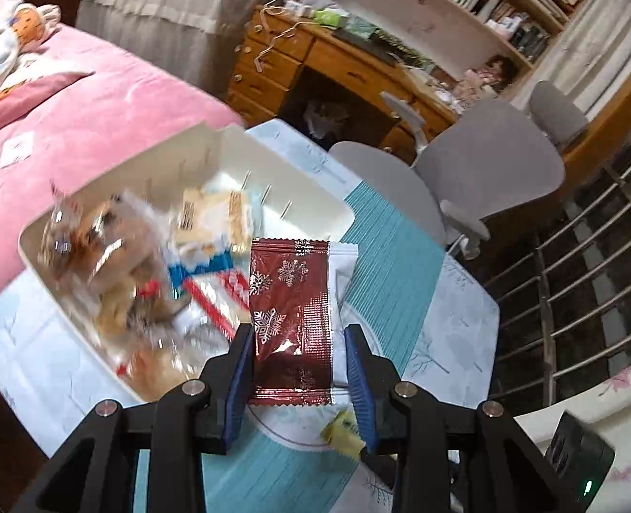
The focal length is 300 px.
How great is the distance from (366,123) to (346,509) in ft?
5.650

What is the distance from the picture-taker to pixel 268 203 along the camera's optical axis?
1.373 ft

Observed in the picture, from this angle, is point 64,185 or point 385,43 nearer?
point 64,185

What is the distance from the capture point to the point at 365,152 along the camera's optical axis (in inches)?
40.22

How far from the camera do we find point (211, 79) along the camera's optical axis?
4.127 ft

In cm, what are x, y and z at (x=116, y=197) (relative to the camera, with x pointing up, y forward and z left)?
(6.1, 24.8, 20.1)

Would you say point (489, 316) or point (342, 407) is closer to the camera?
point (342, 407)

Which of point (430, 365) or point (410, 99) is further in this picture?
point (410, 99)

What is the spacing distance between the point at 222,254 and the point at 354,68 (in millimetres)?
1100

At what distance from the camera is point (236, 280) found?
0.269 m

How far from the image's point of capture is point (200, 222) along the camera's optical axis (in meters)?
0.322

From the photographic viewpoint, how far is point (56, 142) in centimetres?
43.7

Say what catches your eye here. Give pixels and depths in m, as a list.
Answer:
- white box (297,183): 0.379 m
- grey swivel chair (489,168): 0.814 m
- dark red snack packet (291,297): 0.117 m
- wooden desk (345,61): 1.026 m
- pink bed (80,91): 0.536 m

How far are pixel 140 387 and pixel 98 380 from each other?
96mm

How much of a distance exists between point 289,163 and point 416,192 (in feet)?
2.562

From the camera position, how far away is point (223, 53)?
1.160 meters

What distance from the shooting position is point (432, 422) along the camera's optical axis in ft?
0.201

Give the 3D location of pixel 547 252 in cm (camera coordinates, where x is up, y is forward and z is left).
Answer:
(1.5, 71.2, -72.1)
